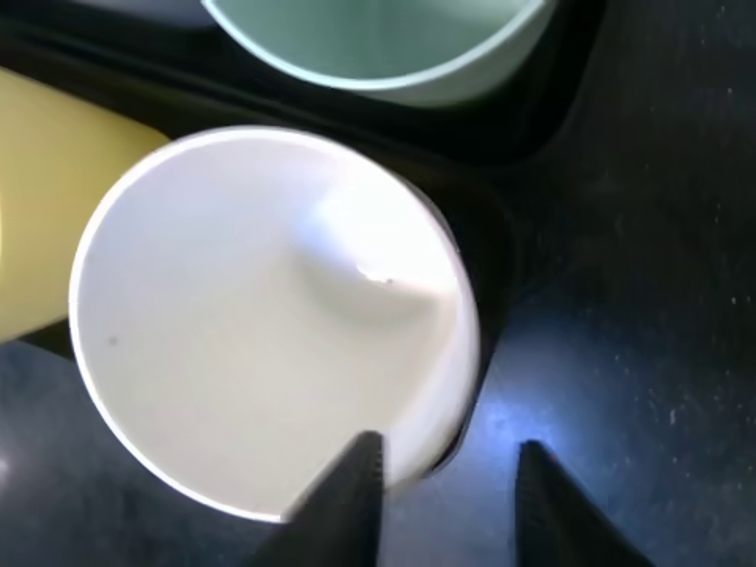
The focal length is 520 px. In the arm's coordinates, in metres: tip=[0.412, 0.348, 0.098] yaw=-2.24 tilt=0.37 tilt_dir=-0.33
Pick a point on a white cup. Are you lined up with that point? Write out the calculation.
White cup: at (273, 312)
Going straight down, the gripper lands at: (486, 347)
Gap right in the image ≈ -0.053 m
Gap up in the image ≈ 0.018 m
Image right, in the arm's axes = (cos(yaw), sin(yaw)) = (cos(-2.24), sin(-2.24)) = (-0.620, -0.784)
Image up, in the arm's axes = (-sin(yaw), cos(yaw)) = (0.784, -0.620)
Move = gap right × image right + gap up × image up = -0.053 × (-0.620, -0.784) + 0.018 × (0.784, -0.620) = (0.047, 0.030) m
New position = tip + move = (0.412, 0.348) + (0.047, 0.030) = (0.459, 0.378) m
Length of the move = √(0.047² + 0.030²) = 0.056 m
Lined up (within 0.02 m)? 0.056 ≥ 0.02, so no
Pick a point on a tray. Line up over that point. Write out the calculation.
Tray: at (490, 133)
Going straight down, the gripper lands at: (486, 347)
Gap right in the image ≈ -0.002 m
Gap up in the image ≈ 0.070 m
Image right, in the arm's axes = (cos(yaw), sin(yaw)) = (cos(-2.24), sin(-2.24)) = (-0.620, -0.784)
Image up, in the arm's axes = (-sin(yaw), cos(yaw)) = (0.784, -0.620)
Move = gap right × image right + gap up × image up = -0.002 × (-0.620, -0.784) + 0.070 × (0.784, -0.620) = (0.056, -0.042) m
New position = tip + move = (0.412, 0.348) + (0.056, -0.042) = (0.468, 0.306) m
Length of the move = √(0.056² + (-0.042)²) = 0.070 m
Lined up already (within 0.02 m)? 0.070 ≥ 0.02, so no
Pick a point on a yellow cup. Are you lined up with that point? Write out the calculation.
Yellow cup: at (44, 148)
Going straight down, the gripper lands at: (486, 347)
Gap right in the image ≈ -0.099 m
Gap up in the image ≈ 0.057 m
Image right, in the arm's axes = (cos(yaw), sin(yaw)) = (cos(-2.24), sin(-2.24)) = (-0.620, -0.784)
Image up, in the arm's axes = (-sin(yaw), cos(yaw)) = (0.784, -0.620)
Move = gap right × image right + gap up × image up = -0.099 × (-0.620, -0.784) + 0.057 × (0.784, -0.620) = (0.106, 0.042) m
New position = tip + move = (0.412, 0.348) + (0.106, 0.042) = (0.518, 0.390) m
Length of the move = √(0.106² + 0.042²) = 0.114 m
Lined up (within 0.02 m)? 0.114 ≥ 0.02, so no
